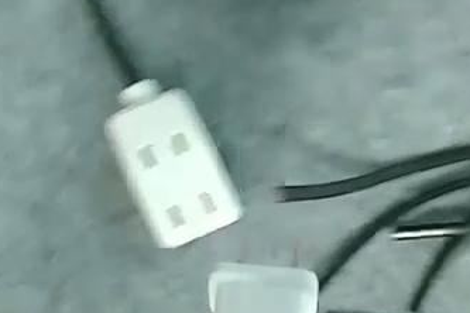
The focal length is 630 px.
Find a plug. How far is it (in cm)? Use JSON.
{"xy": [167, 155], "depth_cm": 21.1}
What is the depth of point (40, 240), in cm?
22.4
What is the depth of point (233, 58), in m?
0.228
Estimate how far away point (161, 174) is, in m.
0.210
